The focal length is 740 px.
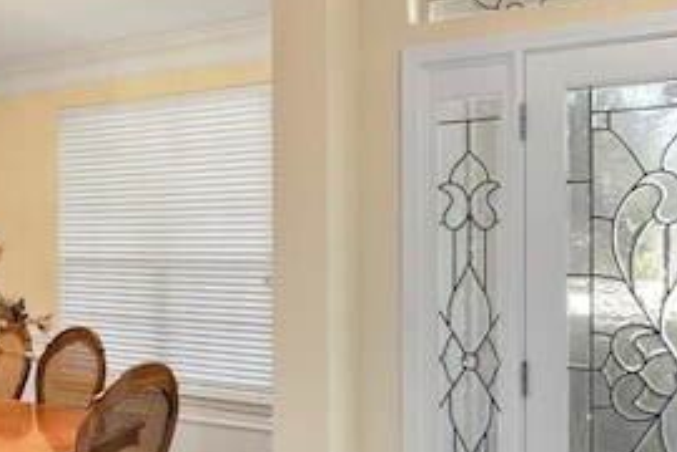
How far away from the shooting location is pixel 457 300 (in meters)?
2.50

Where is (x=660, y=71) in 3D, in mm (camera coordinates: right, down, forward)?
(948, -447, 2171)

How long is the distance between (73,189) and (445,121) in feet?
10.9

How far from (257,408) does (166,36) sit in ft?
7.53

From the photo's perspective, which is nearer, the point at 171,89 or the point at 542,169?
the point at 542,169

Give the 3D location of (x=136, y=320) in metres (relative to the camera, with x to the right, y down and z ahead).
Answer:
(-1.30, 0.62, 4.84)

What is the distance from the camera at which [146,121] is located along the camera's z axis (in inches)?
189

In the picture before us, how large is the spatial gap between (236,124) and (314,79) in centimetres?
203

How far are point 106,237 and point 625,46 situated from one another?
3674mm

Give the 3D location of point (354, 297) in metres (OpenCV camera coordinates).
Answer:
(0.06, 0.26, 2.60)

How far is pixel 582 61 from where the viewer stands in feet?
7.50

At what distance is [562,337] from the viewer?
7.50 feet

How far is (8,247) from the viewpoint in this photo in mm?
5354

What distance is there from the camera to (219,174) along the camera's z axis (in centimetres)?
453

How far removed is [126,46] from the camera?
15.6ft

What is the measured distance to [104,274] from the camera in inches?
196

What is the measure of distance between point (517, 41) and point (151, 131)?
2959mm

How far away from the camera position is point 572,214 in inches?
90.3

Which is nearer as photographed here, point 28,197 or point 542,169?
point 542,169

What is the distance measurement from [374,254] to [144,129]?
268 centimetres

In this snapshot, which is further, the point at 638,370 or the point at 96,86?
the point at 96,86
